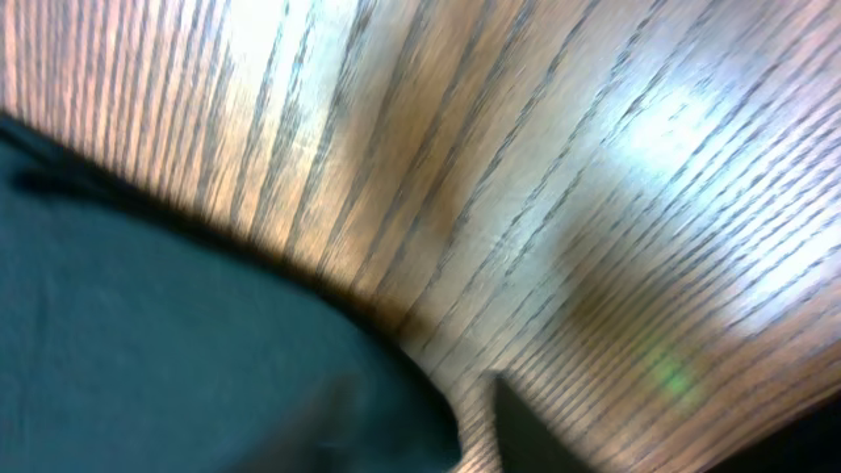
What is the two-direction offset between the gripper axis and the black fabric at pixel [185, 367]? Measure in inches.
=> left 3.2 in, down 1.4 in
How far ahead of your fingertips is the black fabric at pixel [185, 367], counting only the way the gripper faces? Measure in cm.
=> 4.5 cm
